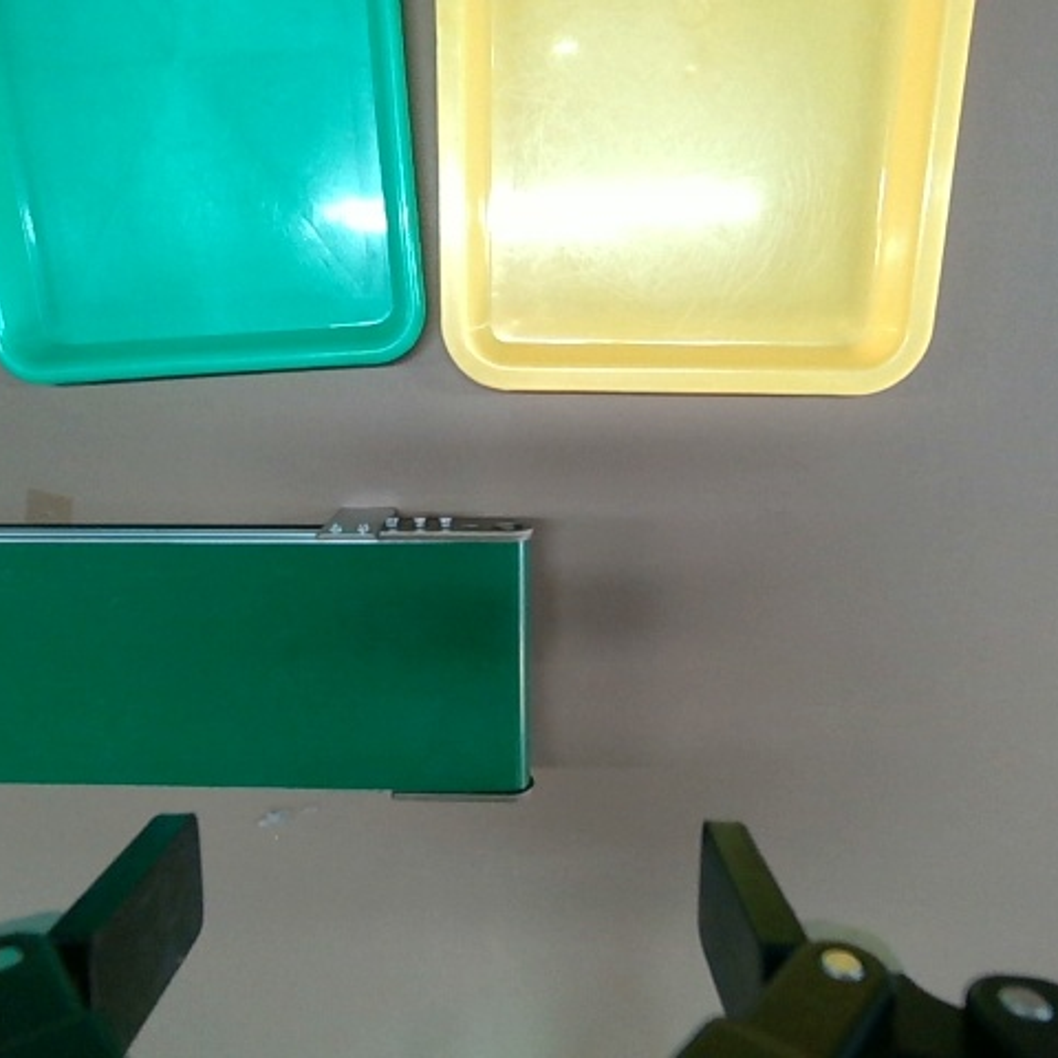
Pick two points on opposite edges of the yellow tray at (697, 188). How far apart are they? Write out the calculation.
Actual size ≈ 26.5 cm
Edge pixels: (441, 197), (948, 197)
Size in the image = 948 − 441 = 507 px
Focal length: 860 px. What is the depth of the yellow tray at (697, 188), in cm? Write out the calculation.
Depth = focal length × actual size / size in the image = 860 × 26.5 / 507 = 45.0 cm
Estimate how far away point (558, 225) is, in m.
0.47
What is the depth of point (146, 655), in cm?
47.8
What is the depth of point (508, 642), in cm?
47.1
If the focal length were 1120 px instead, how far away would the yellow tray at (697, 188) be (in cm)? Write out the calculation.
Depth = focal length × actual size / size in the image = 1120 × 26.5 / 507 = 58.5 cm
